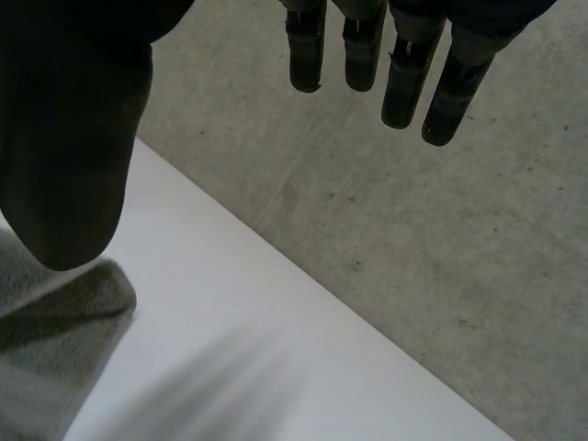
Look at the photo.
The distance between the lens and point x=271, y=127 is 0.714 metres.
Relative to the camera, point x=545, y=104 sits at a depth of 0.550 metres.
The range from the camera to point x=556, y=27 is 0.540 metres.
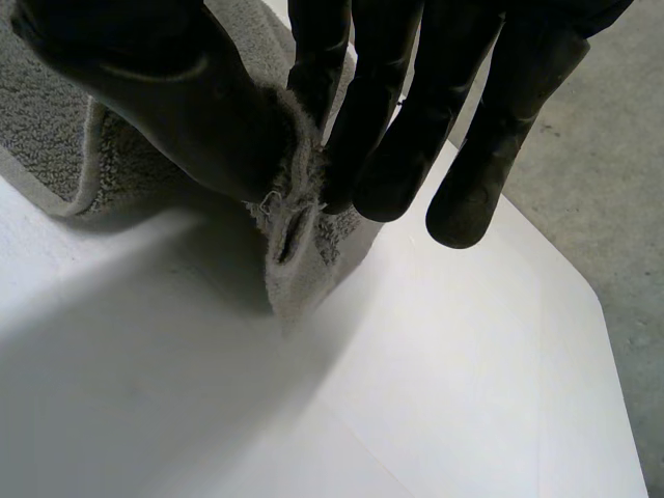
The distance between the lens and point x=155, y=227 is 0.183 metres.
Relative to the camera, point x=193, y=451 sits at a depth of 0.136 metres.
The range from the camera to point x=384, y=382 is 0.210 metres.
